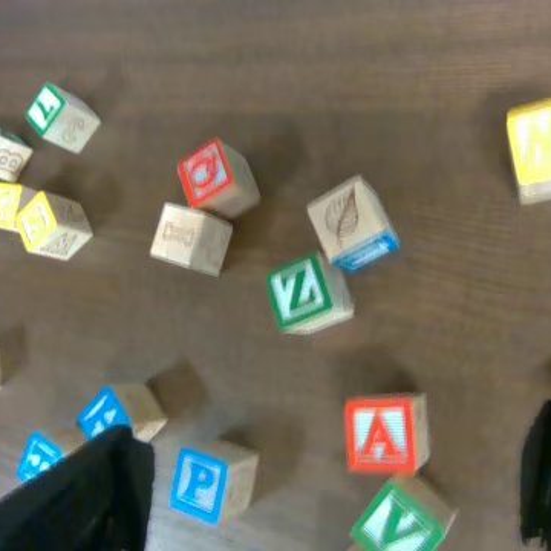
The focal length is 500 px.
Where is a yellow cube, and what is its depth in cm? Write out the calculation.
Pixel: (11, 198)
Endpoints: (4, 228), (16, 184)
Span in the image = √((16 − 4)² + (228 − 184)²) = 46 px
Physical span ≈ 3.1 cm
Depth = focal length × physical span / span in the image = 500 × 3.1 / 46 = 33.7 cm
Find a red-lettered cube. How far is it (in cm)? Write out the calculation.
Pixel: (215, 170)
Endpoints: (201, 149), (234, 216)
Span in the image = √((234 − 201)² + (216 − 149)²) = 75 px
Physical span ≈ 4.2 cm
Depth = focal length × physical span / span in the image = 500 × 4.2 / 75 = 28.0 cm
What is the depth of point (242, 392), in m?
0.279
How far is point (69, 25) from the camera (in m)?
0.390
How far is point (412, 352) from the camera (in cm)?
24.4
